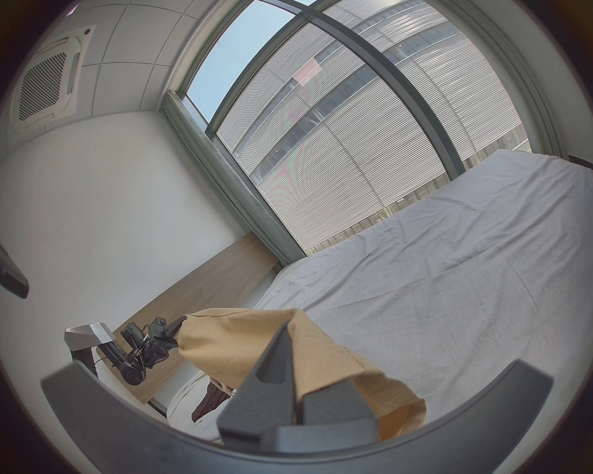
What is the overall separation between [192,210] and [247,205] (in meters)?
0.498

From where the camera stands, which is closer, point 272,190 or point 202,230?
point 202,230

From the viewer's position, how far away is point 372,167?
1.012 m

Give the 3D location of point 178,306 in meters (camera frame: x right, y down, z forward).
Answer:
(-0.729, 0.427, 0.812)

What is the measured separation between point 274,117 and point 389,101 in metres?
0.895

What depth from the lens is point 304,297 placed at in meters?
0.786

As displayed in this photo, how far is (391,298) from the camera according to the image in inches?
16.53

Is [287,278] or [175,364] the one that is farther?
[287,278]

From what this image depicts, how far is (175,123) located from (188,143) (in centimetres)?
38.4

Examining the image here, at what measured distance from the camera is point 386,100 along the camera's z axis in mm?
773

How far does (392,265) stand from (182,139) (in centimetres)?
214.4

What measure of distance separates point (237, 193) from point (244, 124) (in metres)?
0.672

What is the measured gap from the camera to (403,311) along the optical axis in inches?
13.75

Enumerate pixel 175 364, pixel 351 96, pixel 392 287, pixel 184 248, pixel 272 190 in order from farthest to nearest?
pixel 272 190 → pixel 184 248 → pixel 351 96 → pixel 175 364 → pixel 392 287

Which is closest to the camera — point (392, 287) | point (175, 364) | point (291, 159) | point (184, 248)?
point (392, 287)

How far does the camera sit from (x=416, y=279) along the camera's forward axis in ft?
1.328

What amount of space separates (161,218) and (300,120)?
1.324 meters

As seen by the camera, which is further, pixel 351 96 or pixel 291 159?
pixel 291 159

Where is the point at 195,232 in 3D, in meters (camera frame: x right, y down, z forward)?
(-0.829, -0.044, 1.195)

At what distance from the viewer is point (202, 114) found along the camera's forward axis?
1.403m

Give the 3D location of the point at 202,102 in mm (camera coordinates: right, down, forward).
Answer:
(-1088, -1561, 1337)

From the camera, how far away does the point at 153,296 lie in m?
0.762

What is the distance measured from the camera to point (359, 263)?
72.1 cm
